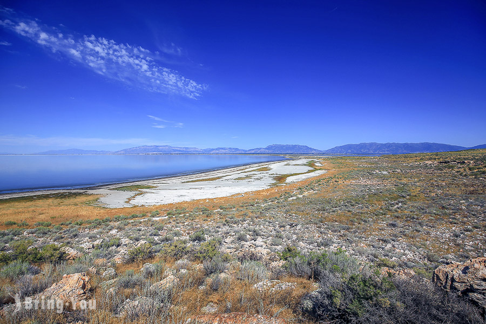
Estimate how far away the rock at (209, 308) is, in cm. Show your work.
Opposite edges: (201, 309), (217, 309)
Physical span ≈ 33.6 cm
Span in pixels = 217 − 201 = 16 px
Focal length ≈ 180 px
Depth = focal length × physical span / span in pixels = 180 × 33.6 / 16 = 378.0 cm
